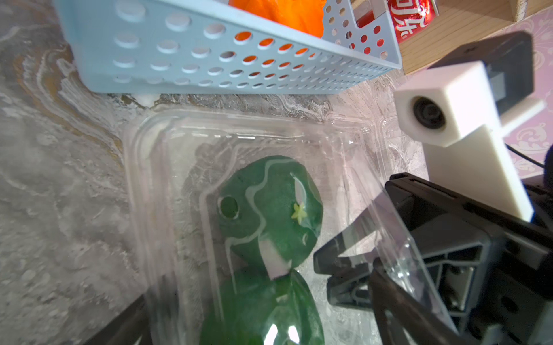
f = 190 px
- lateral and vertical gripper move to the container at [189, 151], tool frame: left by 6.1 cm and up by 3.7 cm
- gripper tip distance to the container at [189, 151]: 9.7 cm
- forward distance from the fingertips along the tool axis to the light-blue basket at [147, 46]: 3.3 cm
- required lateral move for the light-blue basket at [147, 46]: left
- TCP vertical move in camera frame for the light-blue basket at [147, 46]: up
